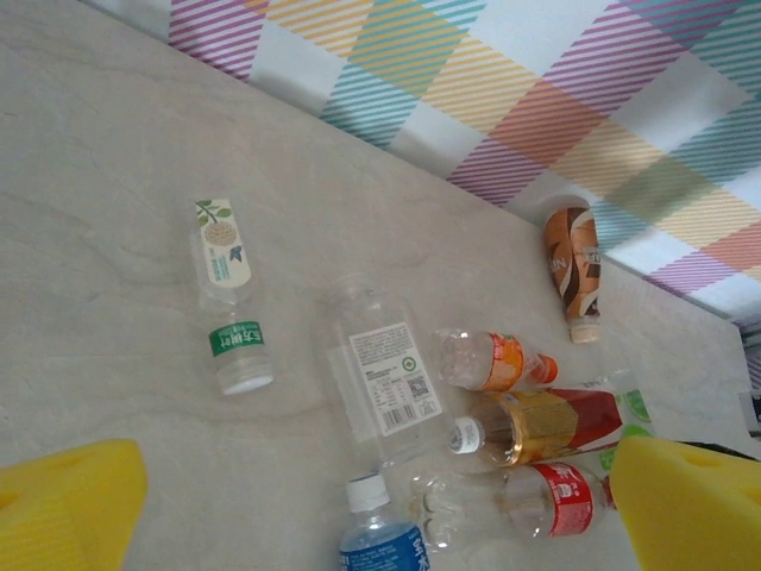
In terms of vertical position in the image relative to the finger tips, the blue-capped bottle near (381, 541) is further down.
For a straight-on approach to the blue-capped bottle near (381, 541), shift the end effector 0.005 m right and 0.230 m down.
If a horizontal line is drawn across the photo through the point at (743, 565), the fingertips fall above it.
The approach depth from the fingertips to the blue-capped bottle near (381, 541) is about 0.146 m.
